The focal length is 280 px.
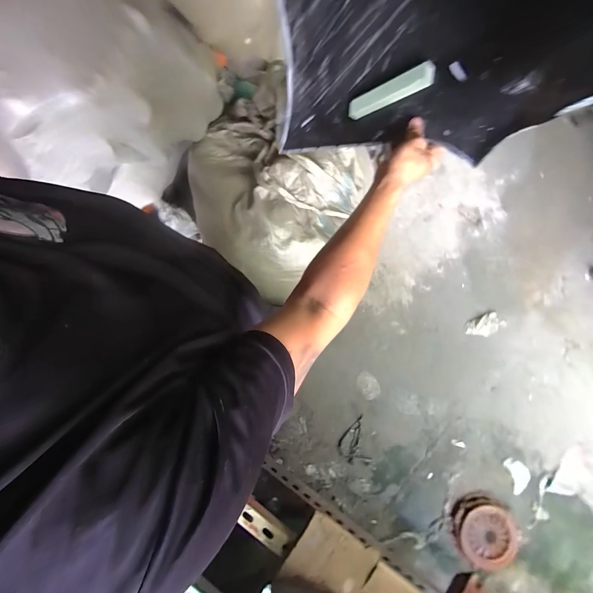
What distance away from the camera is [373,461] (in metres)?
1.281

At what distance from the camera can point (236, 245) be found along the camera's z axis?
0.892m

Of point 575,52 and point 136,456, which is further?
point 575,52

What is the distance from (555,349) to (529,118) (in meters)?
1.539

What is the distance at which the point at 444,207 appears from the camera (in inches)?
60.66

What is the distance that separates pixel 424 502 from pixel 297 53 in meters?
1.708

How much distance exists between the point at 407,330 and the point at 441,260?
0.433m

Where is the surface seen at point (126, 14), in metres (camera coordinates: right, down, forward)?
(-0.404, -0.669, 0.663)

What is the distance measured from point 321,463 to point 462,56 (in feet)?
4.699

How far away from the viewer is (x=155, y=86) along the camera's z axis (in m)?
0.731

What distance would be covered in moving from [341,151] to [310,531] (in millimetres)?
1122

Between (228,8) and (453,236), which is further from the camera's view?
(453,236)

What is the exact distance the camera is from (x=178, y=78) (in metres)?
0.747

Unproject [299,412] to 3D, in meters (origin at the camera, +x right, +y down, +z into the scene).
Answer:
(0.015, 0.558, 1.347)

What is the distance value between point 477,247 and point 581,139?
0.801 m

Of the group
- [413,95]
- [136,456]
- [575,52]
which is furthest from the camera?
[413,95]

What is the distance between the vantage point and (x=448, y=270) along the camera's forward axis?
1.475 metres

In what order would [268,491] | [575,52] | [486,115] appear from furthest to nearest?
[268,491] > [486,115] > [575,52]

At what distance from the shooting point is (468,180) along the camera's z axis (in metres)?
1.544

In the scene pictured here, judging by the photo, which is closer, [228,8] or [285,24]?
[285,24]

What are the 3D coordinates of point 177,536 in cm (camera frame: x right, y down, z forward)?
(-6.5, 13.1, 15.2)

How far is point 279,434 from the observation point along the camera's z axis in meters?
1.313

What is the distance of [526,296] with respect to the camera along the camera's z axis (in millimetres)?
1441
